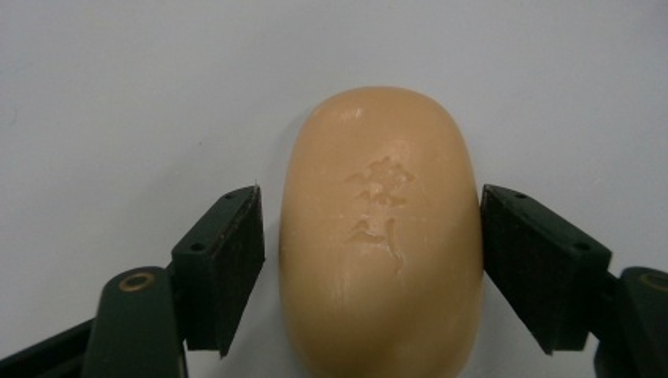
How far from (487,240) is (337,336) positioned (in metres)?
0.046

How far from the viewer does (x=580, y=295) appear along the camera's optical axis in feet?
0.211

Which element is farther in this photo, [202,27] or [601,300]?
[202,27]

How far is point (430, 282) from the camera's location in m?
0.075

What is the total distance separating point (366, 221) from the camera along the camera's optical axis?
79mm

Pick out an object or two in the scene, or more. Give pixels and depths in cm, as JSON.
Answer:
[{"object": "tan oval soap bar", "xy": [382, 229], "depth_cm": 7.8}]

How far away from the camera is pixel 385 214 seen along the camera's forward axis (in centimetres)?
7.9

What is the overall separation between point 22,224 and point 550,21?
21.9 cm

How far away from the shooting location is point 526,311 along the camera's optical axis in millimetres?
76

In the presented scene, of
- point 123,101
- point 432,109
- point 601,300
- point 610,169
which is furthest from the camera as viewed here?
point 123,101

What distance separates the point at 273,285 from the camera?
111 mm

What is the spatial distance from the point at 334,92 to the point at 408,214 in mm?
73

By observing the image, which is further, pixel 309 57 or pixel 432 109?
pixel 309 57

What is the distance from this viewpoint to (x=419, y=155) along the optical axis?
85 millimetres

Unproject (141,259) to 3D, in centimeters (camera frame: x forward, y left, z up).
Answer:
(11.7, 6.6, -2.4)

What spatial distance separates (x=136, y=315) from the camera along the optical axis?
5.6cm

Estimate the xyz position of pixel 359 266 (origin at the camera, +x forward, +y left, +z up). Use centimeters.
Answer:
(7.5, -0.6, -1.7)

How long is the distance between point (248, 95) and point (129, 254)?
2.86 inches
